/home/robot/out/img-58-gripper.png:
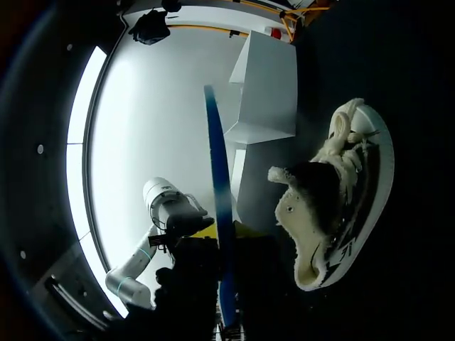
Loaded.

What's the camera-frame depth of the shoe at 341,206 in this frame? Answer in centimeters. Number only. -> 9.5
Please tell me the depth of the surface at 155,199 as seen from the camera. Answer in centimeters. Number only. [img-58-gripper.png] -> 27.8
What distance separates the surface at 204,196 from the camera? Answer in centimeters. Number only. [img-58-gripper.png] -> 158.0
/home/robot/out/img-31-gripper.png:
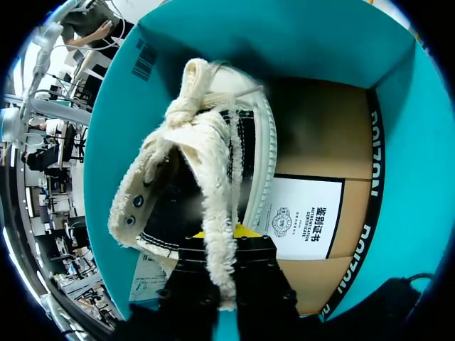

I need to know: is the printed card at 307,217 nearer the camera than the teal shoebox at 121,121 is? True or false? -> False.
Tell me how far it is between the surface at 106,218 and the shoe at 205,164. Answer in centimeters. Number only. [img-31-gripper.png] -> 9.2
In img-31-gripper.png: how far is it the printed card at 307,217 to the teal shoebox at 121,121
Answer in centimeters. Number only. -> 22.1
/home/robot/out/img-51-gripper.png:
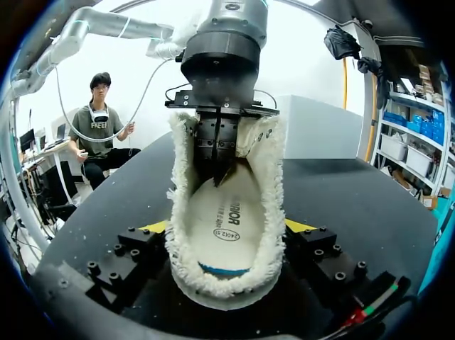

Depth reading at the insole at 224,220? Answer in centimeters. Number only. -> 10.9
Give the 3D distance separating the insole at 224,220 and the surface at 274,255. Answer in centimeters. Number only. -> 5.3
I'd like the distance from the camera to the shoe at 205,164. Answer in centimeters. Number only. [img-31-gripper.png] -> 8.0
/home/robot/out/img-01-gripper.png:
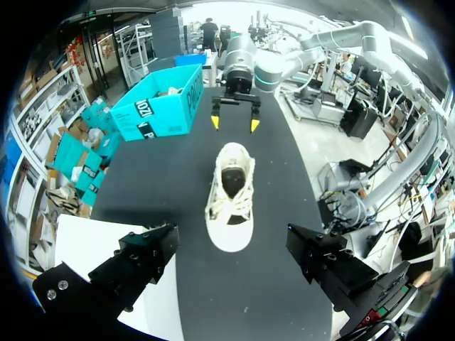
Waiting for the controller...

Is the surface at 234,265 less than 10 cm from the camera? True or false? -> False.
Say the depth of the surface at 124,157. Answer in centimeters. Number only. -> 43.0
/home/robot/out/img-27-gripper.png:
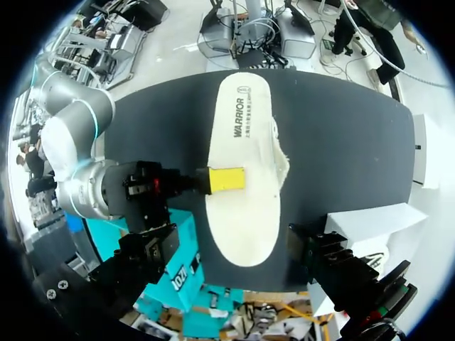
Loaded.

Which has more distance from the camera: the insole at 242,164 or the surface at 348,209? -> surface at 348,209
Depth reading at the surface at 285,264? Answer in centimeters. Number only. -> 36.9
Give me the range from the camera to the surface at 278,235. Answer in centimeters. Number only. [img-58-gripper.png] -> 32.9
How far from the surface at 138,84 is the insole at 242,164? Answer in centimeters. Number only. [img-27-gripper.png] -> 168.9
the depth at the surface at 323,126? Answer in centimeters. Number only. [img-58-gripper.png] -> 22.7
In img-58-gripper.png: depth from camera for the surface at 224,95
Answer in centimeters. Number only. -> 139.6
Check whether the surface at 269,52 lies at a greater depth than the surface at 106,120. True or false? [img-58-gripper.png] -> False.
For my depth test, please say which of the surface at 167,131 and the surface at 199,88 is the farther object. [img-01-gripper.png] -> surface at 199,88
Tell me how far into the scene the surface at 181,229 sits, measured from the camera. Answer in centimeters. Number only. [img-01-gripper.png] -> 31.3
